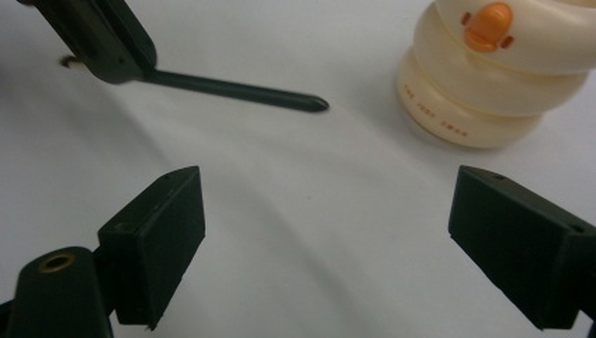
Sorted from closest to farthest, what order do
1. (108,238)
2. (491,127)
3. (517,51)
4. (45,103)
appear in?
1. (108,238)
2. (517,51)
3. (491,127)
4. (45,103)

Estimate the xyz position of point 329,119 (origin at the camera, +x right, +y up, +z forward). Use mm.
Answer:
(24, 37, 220)

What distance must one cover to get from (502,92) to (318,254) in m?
0.135

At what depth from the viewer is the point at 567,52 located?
0.464ft

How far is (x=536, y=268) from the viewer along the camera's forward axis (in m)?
0.070

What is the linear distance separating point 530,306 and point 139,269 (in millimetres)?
89

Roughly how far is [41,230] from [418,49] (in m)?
0.248

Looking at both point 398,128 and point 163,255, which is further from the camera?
point 398,128

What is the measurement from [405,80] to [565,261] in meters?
0.171

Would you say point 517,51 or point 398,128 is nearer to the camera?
point 517,51

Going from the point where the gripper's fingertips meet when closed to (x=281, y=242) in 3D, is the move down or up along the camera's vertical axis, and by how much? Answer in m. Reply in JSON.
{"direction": "down", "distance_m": 0.033}

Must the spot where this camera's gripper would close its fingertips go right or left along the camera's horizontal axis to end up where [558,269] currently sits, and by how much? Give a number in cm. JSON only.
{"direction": "right", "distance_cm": 4.7}

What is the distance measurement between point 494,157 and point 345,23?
0.561ft

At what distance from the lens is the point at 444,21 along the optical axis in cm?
16.7

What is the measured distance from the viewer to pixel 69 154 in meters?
0.193

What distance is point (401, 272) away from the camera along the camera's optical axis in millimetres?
167

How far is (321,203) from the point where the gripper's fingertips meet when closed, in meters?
0.074

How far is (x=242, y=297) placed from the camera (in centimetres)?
15.6

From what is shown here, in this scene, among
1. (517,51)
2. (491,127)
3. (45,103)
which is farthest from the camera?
(45,103)

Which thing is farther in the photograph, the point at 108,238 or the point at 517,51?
the point at 517,51

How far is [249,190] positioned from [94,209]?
0.089 m

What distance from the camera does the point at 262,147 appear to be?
0.204m

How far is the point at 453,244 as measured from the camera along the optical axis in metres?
0.177

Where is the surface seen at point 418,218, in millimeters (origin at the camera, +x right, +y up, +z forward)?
(74, -30, 184)

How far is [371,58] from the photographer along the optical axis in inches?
10.11

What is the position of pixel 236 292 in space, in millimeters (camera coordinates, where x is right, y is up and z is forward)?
(-31, -63, 157)

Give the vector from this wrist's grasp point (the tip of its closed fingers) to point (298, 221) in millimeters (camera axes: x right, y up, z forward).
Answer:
(-8, -22, 66)
